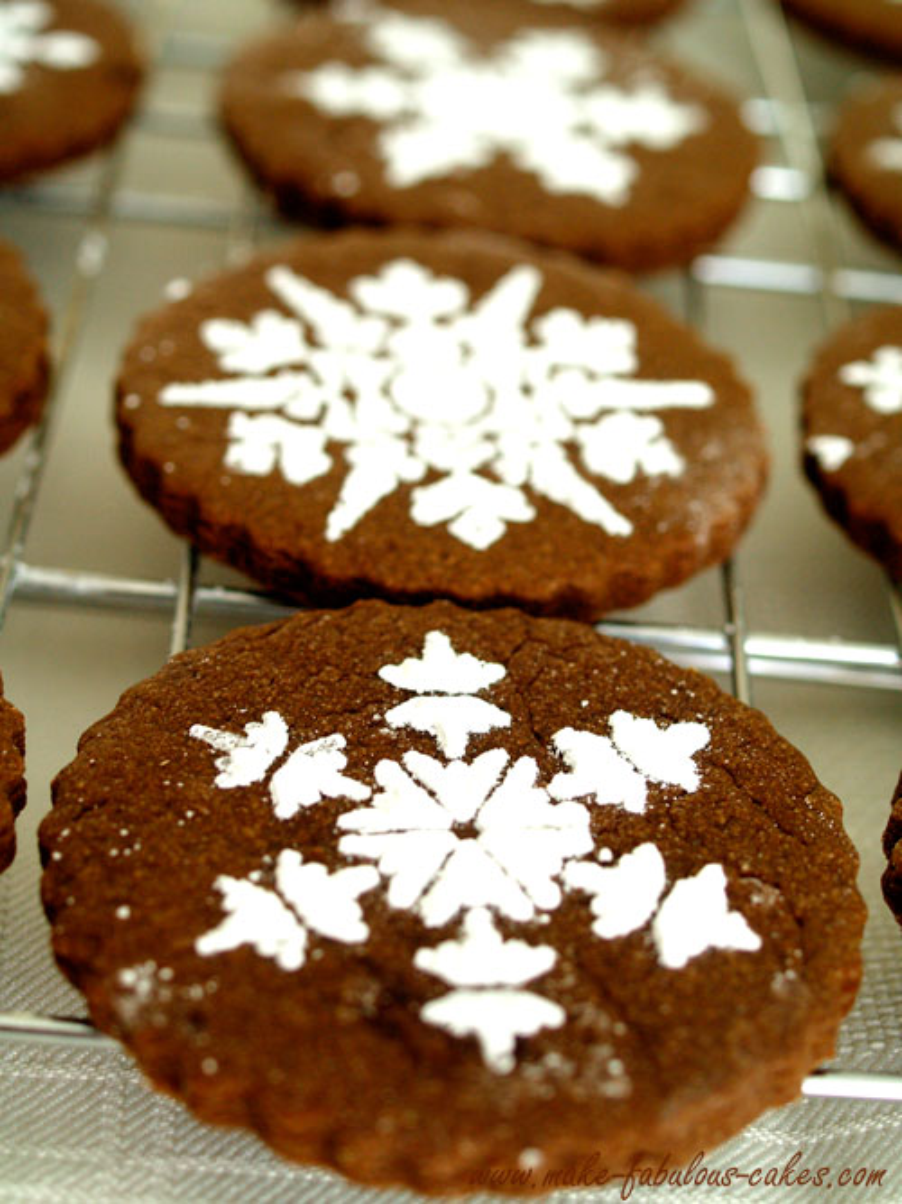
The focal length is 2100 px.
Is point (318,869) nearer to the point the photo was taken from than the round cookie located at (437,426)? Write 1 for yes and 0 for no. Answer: 1
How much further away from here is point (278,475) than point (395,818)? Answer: Around 31 mm
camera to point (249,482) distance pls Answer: Around 219 mm
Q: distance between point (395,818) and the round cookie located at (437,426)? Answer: Around 53 mm
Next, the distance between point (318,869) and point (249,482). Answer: Around 50 mm
